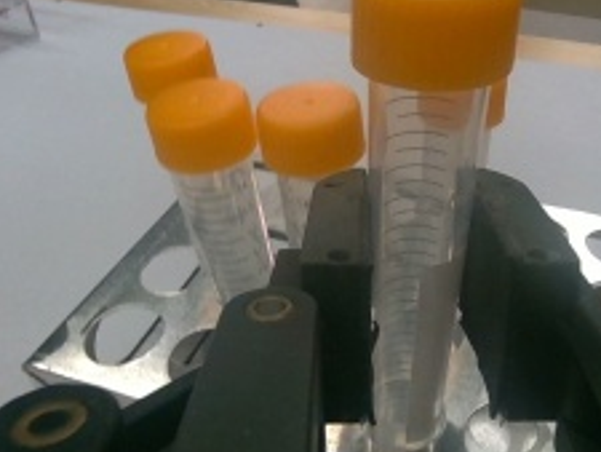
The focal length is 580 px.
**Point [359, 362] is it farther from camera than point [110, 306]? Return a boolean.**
false

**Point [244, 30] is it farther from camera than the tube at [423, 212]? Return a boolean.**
true

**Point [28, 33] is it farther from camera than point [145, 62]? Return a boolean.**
true

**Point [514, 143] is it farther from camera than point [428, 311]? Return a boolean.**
true

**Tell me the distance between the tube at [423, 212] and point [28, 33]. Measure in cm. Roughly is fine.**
about 49 centimetres

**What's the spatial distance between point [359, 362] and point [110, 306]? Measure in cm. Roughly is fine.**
about 10 centimetres

